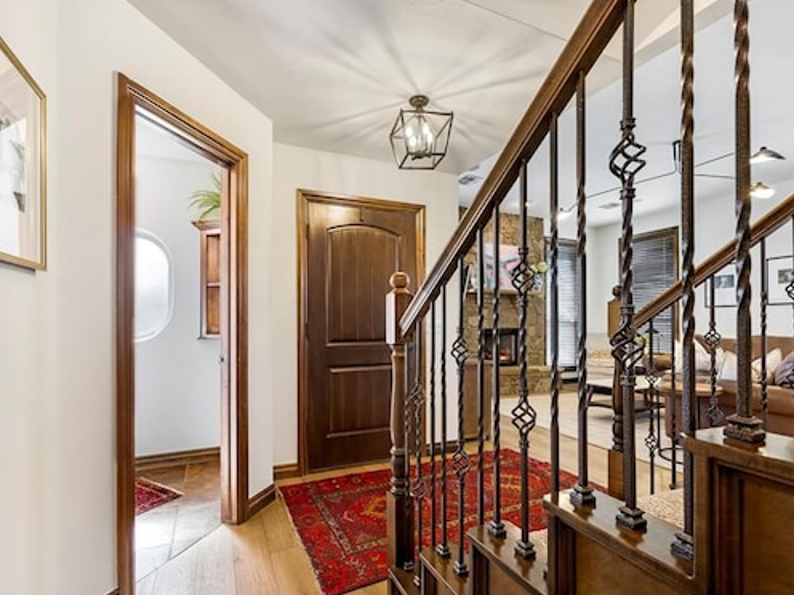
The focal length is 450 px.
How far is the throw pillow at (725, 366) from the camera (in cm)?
395.4
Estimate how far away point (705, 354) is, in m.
4.191
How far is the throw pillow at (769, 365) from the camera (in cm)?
377.9
